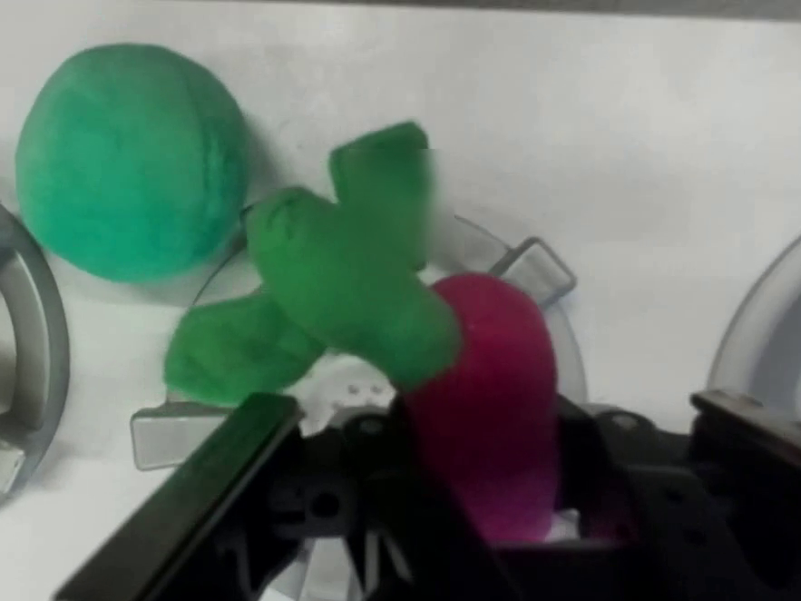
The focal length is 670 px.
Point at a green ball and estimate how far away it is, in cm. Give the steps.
Location: (132, 143)
Opposite edges: (131, 44), (131, 281)
Apparent size = 281 - 44 = 237 px
True size: about 6.9 cm
Distance = focal length * true size / apparent size = 670 * 6.9 / 237 = 19.5 cm
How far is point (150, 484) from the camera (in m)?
0.25
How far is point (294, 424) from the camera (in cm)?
12.2
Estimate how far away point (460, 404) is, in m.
0.13
